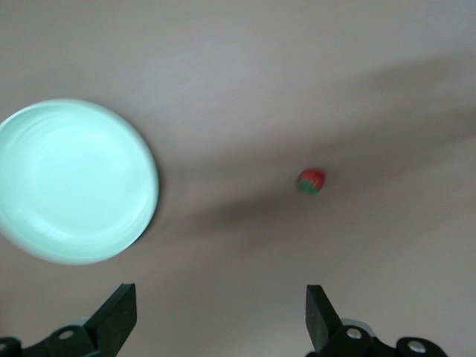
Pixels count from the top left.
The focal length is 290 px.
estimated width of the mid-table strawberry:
0.03 metres
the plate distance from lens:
0.36 metres
